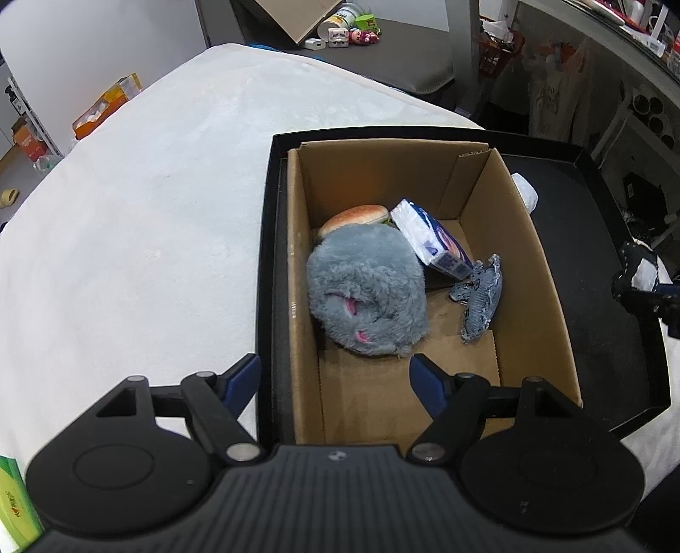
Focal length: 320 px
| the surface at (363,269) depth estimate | 17.7 centimeters |
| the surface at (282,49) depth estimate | 54.0 centimeters |
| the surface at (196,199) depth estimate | 31.7 centimeters |
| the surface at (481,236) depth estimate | 24.5 centimeters |
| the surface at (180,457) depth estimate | 5.3 centimeters |
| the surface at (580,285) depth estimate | 26.2 centimeters |
